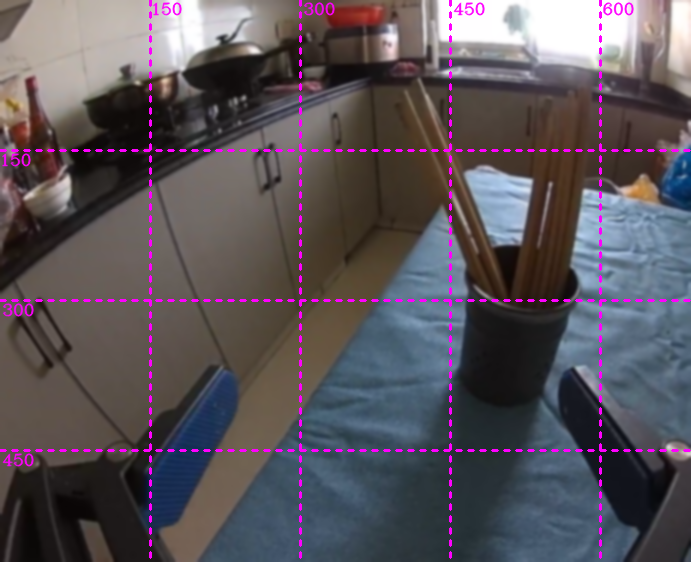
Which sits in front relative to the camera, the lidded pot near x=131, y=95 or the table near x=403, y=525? the table
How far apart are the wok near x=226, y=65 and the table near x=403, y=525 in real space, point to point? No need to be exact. about 127 centimetres
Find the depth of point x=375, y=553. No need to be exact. about 19 centimetres
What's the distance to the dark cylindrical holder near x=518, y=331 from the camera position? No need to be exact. about 22 centimetres
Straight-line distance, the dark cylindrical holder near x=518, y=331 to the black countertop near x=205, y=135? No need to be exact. about 91 centimetres
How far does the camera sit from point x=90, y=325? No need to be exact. about 66 centimetres
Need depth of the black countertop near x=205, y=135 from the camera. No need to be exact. about 89 centimetres
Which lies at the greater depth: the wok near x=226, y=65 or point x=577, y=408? the wok near x=226, y=65
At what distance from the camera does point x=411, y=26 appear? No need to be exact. about 174 centimetres
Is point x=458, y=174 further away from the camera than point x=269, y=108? no
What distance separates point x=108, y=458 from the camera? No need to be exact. about 7 centimetres
